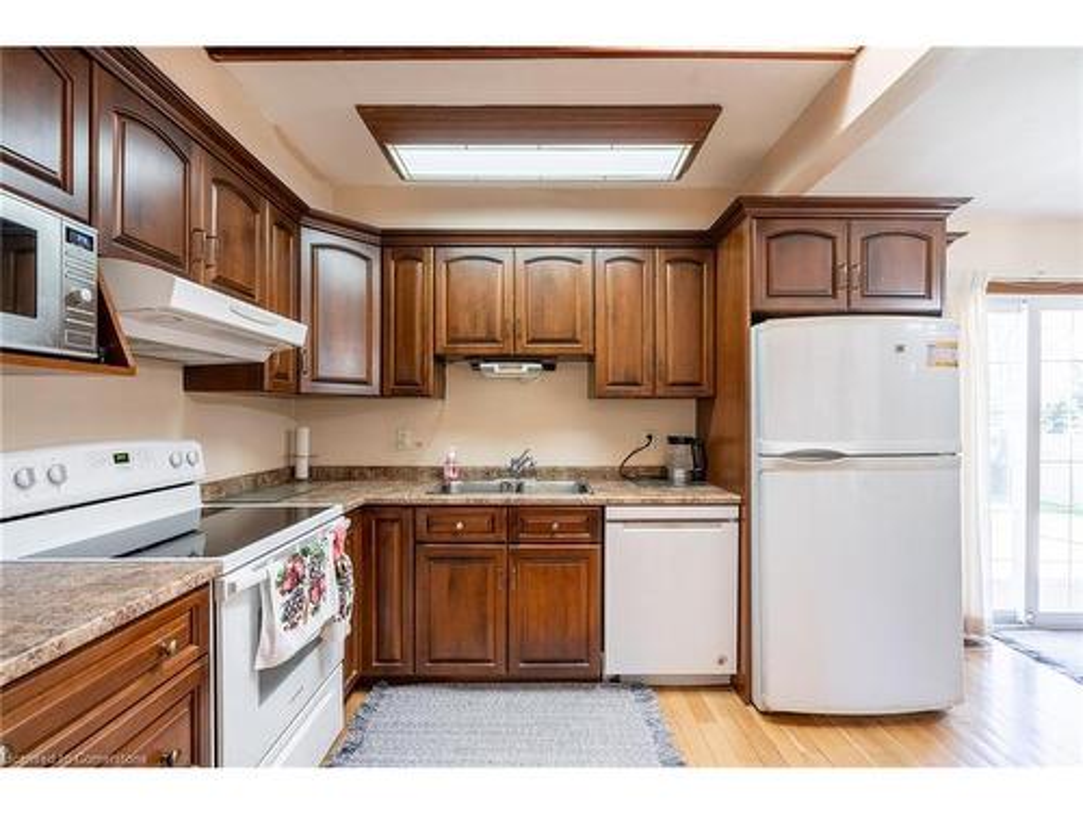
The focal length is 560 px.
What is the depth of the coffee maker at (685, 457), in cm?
299.0
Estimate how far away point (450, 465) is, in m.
3.00
